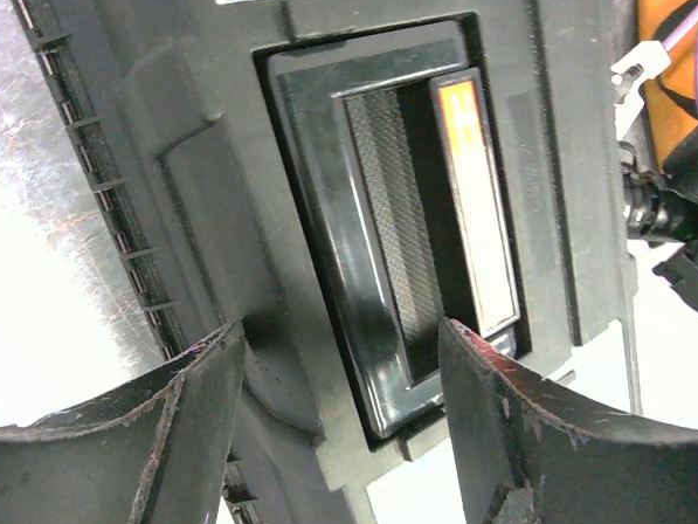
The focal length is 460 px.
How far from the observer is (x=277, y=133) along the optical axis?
11.6 centimetres

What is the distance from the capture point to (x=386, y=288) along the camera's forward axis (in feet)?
0.430

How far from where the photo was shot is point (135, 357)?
0.306 m

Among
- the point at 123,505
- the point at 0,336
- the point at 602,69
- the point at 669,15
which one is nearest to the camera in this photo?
the point at 123,505

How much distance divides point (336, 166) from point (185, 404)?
6.8cm

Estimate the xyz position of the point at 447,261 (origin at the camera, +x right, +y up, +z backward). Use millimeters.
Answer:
(31, 0, -144)

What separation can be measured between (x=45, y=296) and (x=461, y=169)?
0.264 meters

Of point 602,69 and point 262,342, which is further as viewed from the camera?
point 602,69

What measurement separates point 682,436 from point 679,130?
58.0cm

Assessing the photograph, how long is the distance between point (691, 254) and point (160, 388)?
41.2 centimetres

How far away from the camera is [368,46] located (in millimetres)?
121

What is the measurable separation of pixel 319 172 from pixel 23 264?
0.241 m

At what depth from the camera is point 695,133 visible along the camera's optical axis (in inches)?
13.44

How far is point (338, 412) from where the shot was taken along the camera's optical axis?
0.414ft

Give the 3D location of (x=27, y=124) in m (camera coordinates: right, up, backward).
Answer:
(-0.186, 0.079, -0.262)

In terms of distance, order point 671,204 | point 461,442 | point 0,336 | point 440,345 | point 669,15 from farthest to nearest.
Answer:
1. point 669,15
2. point 671,204
3. point 0,336
4. point 440,345
5. point 461,442

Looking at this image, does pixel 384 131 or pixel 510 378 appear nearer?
pixel 510 378

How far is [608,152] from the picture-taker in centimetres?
17.1

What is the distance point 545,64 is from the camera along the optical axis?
0.485ft

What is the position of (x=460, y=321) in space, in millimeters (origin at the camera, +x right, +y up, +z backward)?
(36, -19, -149)

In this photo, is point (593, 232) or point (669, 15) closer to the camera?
point (593, 232)

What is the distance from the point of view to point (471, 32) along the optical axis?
5.44 inches

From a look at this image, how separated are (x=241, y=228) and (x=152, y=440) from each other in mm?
57
